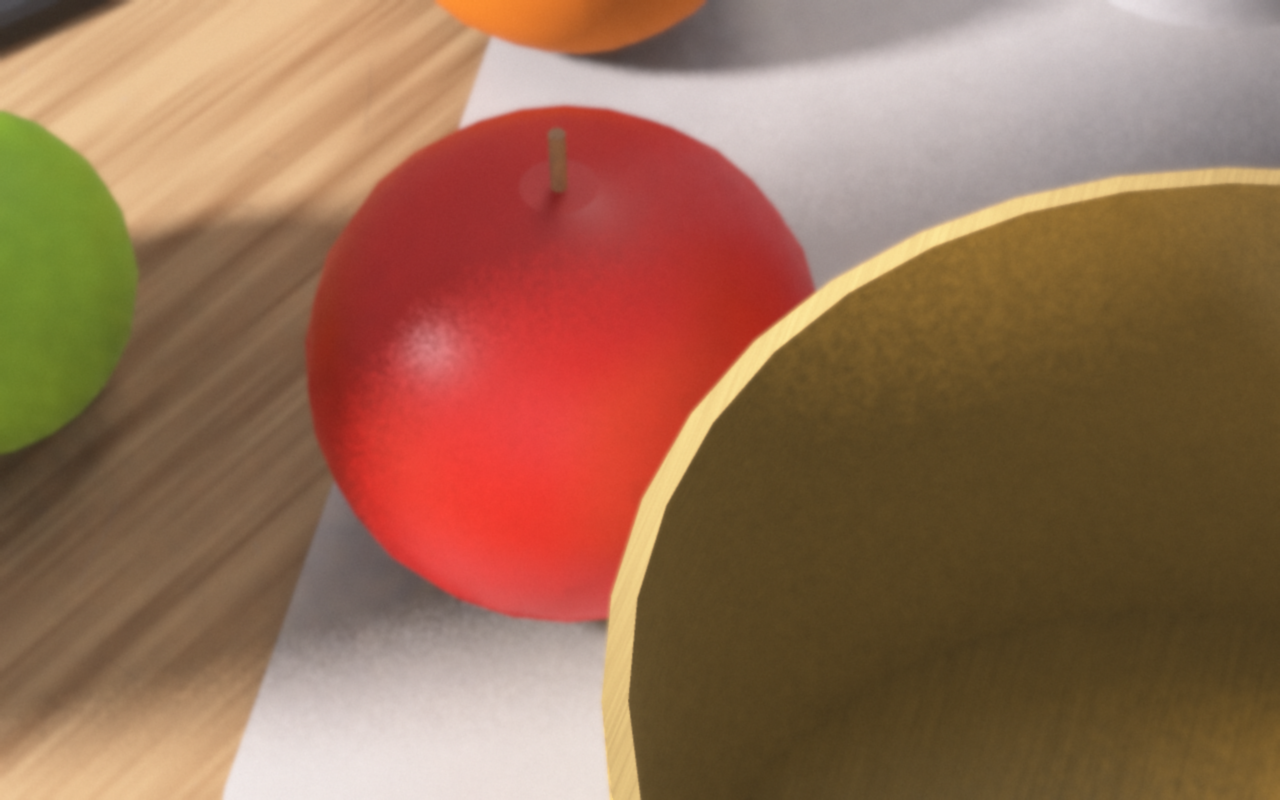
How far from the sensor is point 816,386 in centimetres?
31.8

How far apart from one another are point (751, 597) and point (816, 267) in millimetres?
128

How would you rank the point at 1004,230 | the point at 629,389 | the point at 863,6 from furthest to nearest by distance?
the point at 863,6
the point at 629,389
the point at 1004,230

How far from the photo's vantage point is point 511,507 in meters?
0.349

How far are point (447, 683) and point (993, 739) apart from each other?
0.087m

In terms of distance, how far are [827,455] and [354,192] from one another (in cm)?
16.3

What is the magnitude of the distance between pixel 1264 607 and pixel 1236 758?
0.091 feet

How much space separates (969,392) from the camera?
34.3cm

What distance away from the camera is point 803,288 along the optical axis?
36.7 cm

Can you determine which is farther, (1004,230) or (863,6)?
(863,6)

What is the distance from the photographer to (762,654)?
0.348 meters

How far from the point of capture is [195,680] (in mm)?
389

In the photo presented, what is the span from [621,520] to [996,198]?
0.143m

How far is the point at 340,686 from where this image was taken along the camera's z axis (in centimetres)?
38.7

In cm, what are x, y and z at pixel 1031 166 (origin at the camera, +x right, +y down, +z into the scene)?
(7.5, -4.5, 46.7)

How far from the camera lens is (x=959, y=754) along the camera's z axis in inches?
14.66

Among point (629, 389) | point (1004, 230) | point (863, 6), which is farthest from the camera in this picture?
point (863, 6)

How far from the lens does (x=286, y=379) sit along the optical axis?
0.433 m

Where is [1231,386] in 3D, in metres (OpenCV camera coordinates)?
(0.086, -0.002, 0.352)

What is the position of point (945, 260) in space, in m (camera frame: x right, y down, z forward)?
(0.040, -0.018, 0.320)

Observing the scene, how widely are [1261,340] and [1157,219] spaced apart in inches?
1.18

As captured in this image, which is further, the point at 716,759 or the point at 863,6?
the point at 863,6
